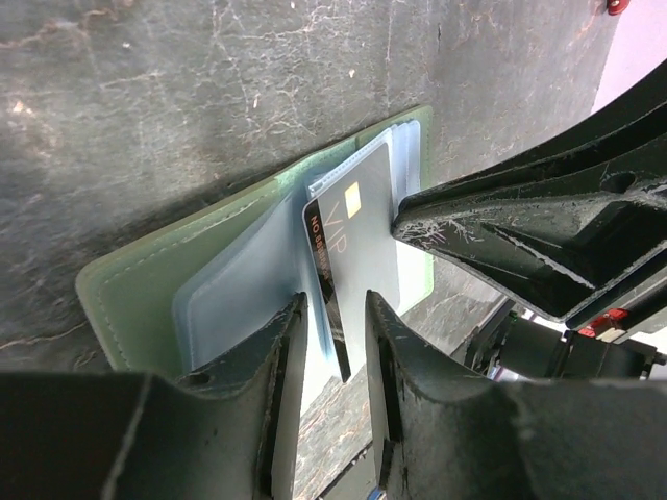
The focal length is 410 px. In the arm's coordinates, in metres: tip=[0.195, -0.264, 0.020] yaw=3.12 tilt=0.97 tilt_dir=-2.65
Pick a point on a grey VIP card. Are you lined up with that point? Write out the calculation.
Grey VIP card: at (360, 240)
Going straight down, the gripper lands at: (317, 297)
Gap right in the picture ~ 0.027 m
Gap up in the picture ~ 0.014 m
Picture right, in the arm's axes = (cos(yaw), sin(yaw)) = (cos(3.12), sin(3.12)) = (-1.000, 0.022)
Picture up, in the arm's axes = (-sin(yaw), cos(yaw)) = (-0.022, -1.000)
Move = gap right * picture right + gap up * picture up = 0.027 * (-1.000, 0.022) + 0.014 * (-0.022, -1.000) = (-0.027, -0.013) m
New position = tip + move = (0.195, -0.264) + (-0.027, -0.013) = (0.168, -0.277) m
Length of the move = sqrt((-0.027)**2 + (-0.013)**2) = 0.030 m
Lined up (within 0.02 m)? 0.030 >= 0.02, so no
